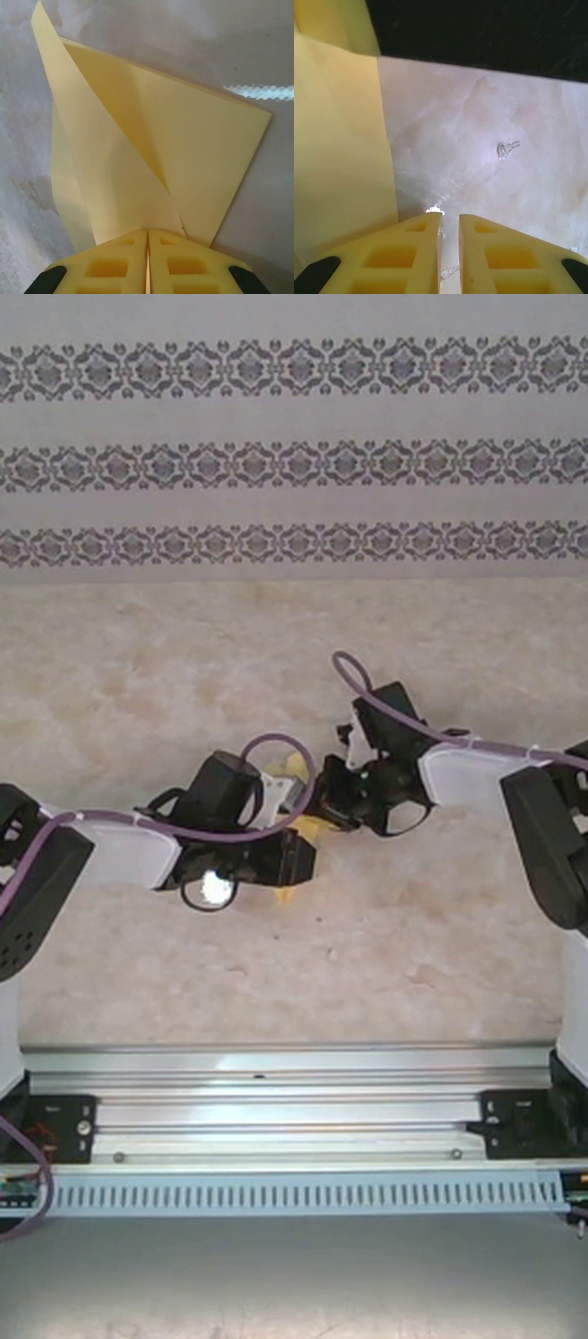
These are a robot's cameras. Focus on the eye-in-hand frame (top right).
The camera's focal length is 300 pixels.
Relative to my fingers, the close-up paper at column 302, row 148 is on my left.
